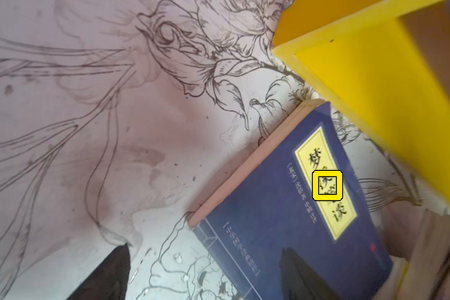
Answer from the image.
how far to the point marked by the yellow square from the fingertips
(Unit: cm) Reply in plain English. The gap is 13.1 cm.
